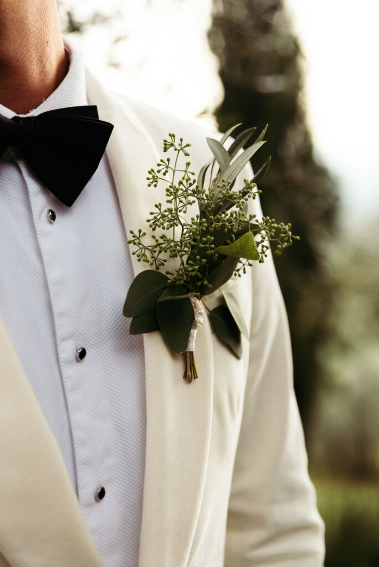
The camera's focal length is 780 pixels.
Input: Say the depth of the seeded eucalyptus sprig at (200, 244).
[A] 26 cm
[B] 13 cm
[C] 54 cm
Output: [C]
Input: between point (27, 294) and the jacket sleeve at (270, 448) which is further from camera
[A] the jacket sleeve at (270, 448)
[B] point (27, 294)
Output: [A]
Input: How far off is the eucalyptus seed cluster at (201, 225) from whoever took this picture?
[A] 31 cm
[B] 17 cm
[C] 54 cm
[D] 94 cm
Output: [C]
